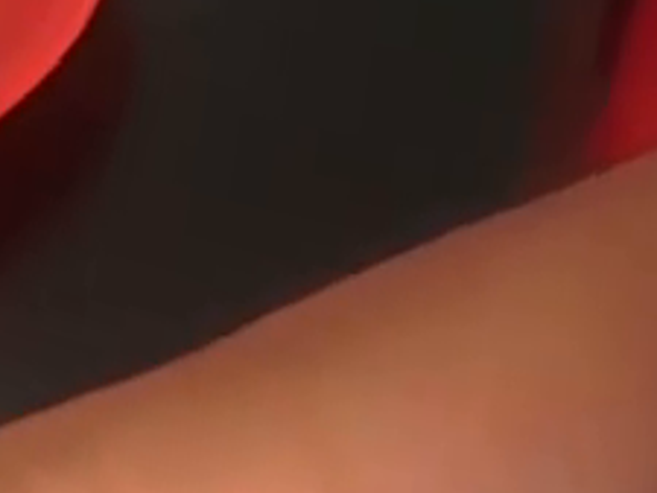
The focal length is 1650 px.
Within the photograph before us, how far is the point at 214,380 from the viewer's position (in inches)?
10.87

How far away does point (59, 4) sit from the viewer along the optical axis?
0.42m

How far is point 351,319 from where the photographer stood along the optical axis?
12.01 inches

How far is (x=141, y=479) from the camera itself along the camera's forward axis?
25.4cm

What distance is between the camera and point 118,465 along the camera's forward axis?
0.838 ft

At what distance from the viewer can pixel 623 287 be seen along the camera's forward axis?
12.68 inches

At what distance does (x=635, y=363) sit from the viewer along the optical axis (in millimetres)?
305

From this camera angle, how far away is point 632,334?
1.023 feet

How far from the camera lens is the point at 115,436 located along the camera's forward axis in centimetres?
26.0
